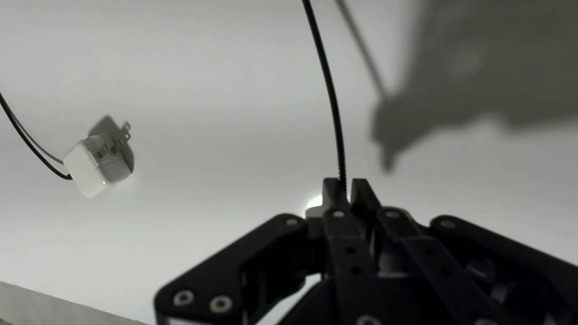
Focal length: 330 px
The estimated depth of the white adapter at pixel (95, 163) from the camera is 278 millimetres.
A gripper closing on the white adapter at pixel (95, 163) needs an opening of about 50 millimetres.
